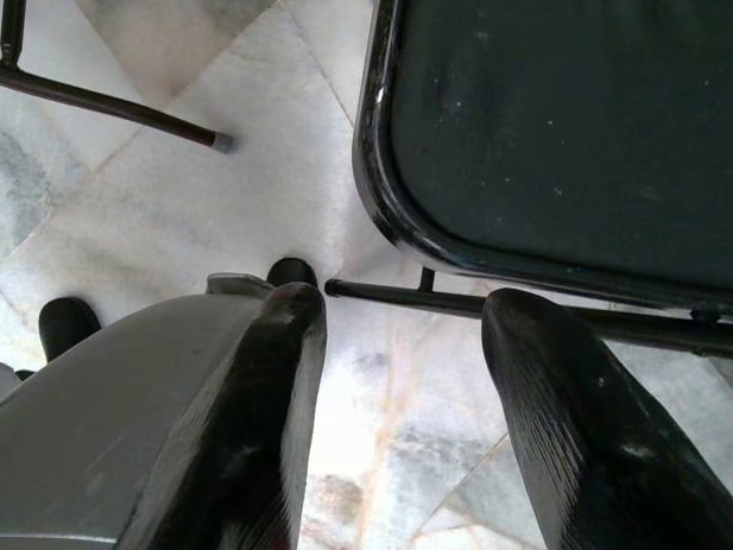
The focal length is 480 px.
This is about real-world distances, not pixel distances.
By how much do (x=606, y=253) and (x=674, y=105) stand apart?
8.3cm

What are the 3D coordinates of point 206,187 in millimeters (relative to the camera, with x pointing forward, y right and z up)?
(641, -213, 117)

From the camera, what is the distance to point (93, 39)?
64.3 cm

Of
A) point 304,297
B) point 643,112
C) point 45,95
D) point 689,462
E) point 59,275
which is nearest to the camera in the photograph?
point 689,462

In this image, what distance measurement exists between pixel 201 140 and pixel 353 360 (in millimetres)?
344

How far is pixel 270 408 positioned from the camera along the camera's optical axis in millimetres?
62

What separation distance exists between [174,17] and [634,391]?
748 millimetres

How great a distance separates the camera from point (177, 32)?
0.645m

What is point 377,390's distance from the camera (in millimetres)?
653

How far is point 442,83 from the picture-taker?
0.237m

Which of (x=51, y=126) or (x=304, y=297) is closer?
(x=304, y=297)

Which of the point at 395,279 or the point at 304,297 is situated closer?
the point at 304,297

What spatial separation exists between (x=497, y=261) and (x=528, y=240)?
0.019 metres

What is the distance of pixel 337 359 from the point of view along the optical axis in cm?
64.9

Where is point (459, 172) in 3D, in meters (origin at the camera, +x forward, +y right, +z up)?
(0.238, 0.046, 0.051)

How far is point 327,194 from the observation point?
64.4 cm

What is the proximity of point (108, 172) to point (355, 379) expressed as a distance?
1.405 ft

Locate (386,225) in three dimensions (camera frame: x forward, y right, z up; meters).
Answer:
(0.255, 0.011, 0.027)

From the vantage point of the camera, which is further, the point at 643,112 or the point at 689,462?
the point at 643,112

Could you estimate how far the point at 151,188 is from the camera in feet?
2.099

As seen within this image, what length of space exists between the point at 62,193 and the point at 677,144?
2.256 ft

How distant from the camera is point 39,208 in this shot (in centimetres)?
63.7

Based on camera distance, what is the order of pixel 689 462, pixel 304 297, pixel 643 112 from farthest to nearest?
pixel 643 112 > pixel 304 297 > pixel 689 462
